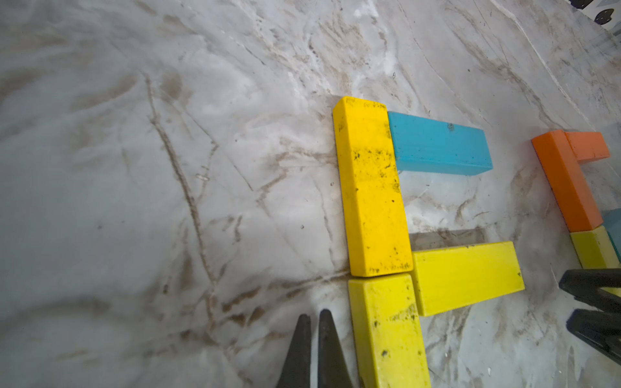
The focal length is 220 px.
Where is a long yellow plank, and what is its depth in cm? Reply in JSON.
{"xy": [460, 276], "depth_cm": 12.1}
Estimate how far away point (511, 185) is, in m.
0.186
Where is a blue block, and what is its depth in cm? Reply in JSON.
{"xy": [434, 146], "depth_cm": 13.7}
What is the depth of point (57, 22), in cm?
9.0
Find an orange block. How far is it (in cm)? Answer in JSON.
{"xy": [563, 173], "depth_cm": 20.0}
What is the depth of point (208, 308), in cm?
8.7
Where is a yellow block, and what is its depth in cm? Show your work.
Position in the image: (385, 317)
Endpoints: (354, 337), (420, 329)
Apparent size = sqrt((420 - 354)**2 + (337 - 329)**2) = 66 px
Physical size ~ 3.2 cm
Depth = focal length * physical size / apparent size = 220 * 3.2 / 66 = 10.7 cm
